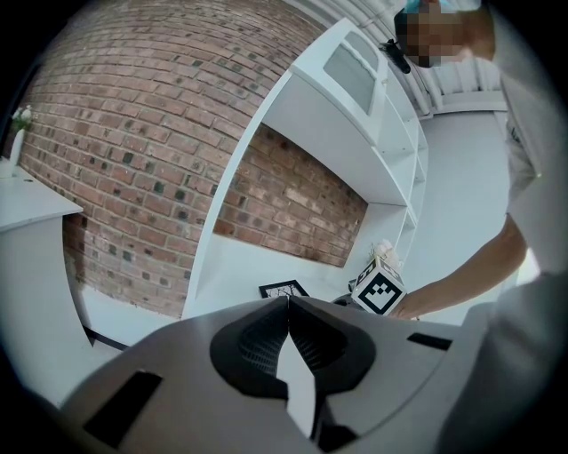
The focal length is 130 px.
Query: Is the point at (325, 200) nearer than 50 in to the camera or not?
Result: yes
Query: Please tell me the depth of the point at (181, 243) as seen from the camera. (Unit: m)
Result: 0.446 m from the camera.
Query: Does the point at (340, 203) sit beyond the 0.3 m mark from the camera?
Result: yes
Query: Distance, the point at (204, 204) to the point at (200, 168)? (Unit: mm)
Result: Best guess: 135 mm.
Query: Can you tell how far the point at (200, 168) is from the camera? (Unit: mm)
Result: The point at (200, 168) sits about 424 mm away.
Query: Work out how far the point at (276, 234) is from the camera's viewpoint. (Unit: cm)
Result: About 60.1 cm from the camera.
